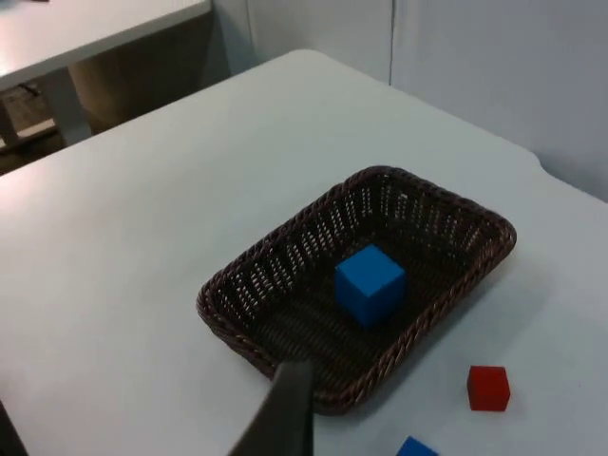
(1) Which would take less wrapping paper to cover completely, the small blue block seen at 370,280 or the red block seen at 486,384?
Solution: The red block.
(2) If the ratio of the length of the red block seen at 486,384 to the length of the basket seen at 269,304 were reported as less than 1, would that be an error?
Solution: No.
(3) To push the red block seen at 486,384 away from the small blue block seen at 370,280, should I put my hand on the right or left side of the red block seen at 486,384, as seen from the camera?
Solution: Left.
(4) If you moved each item into the custom-cut foam slot meant for the other, which would drop in easily, the small blue block seen at 370,280 or the basket seen at 269,304?
Solution: The small blue block.
(5) Ranking the objects by how close they appear to the image's bottom edge, closest first, does the small blue block seen at 370,280 rank above the red block seen at 486,384?
Solution: No.
(6) So that the arms' paths don't cross, which object should the left-hand arm in the image handle, the red block seen at 486,384 or the small blue block seen at 370,280?
Solution: The small blue block.
